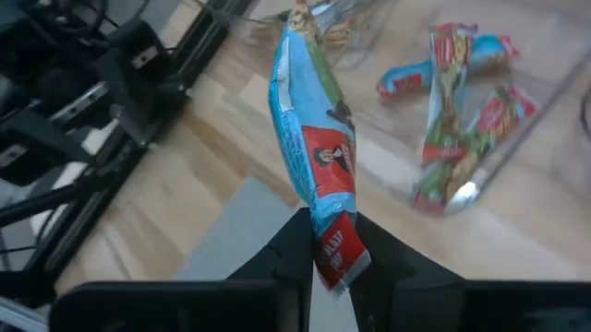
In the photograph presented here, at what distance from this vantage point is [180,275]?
1.330ft

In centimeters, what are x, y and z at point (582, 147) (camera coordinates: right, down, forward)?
(24.7, -1.7, 25.4)

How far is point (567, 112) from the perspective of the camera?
0.873ft

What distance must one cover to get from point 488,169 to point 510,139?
34 millimetres

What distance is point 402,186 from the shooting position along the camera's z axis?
1.017 feet

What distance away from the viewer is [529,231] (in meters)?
0.253

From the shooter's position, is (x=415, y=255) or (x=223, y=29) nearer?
(x=415, y=255)

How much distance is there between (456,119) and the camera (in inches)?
10.96

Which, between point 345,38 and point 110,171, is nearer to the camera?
point 345,38

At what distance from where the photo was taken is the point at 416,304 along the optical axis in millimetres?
50

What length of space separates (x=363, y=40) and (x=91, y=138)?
520 mm

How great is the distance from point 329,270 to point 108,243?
0.524 m

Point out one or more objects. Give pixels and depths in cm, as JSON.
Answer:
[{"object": "blue granola bar", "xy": [308, 139], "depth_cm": 9.1}]

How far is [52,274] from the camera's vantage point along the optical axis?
512mm

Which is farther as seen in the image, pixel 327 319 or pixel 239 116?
pixel 239 116

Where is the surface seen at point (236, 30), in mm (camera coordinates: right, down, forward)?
(-98, -225, 492)

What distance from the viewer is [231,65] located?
479 millimetres

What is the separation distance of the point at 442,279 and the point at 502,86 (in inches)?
12.37
